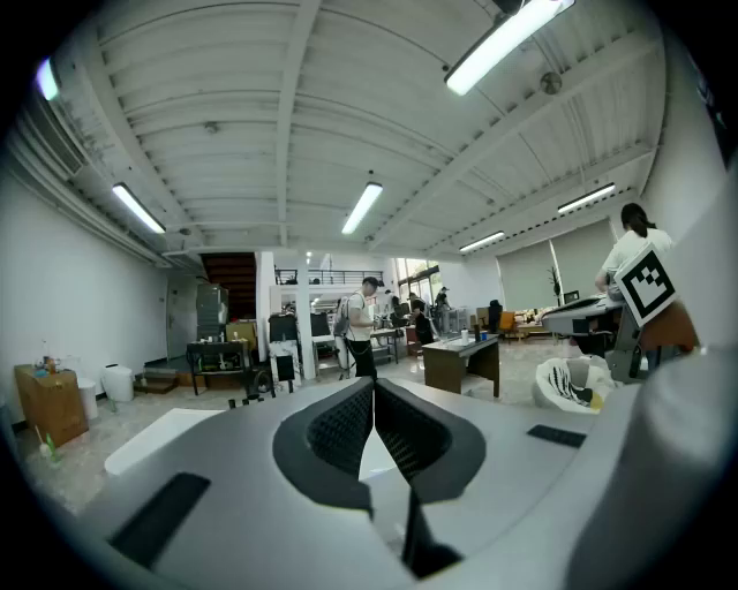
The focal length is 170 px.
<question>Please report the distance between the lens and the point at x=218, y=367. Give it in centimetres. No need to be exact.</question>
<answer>235 centimetres</answer>
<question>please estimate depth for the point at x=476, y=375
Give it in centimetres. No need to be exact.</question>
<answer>184 centimetres</answer>
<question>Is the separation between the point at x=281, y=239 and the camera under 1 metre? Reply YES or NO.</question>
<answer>NO</answer>
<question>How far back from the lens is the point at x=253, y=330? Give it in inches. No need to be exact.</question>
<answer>108 inches</answer>
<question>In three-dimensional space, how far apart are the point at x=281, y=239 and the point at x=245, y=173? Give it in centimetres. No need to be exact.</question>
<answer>144 centimetres</answer>
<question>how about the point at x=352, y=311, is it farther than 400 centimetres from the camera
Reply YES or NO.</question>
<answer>NO</answer>
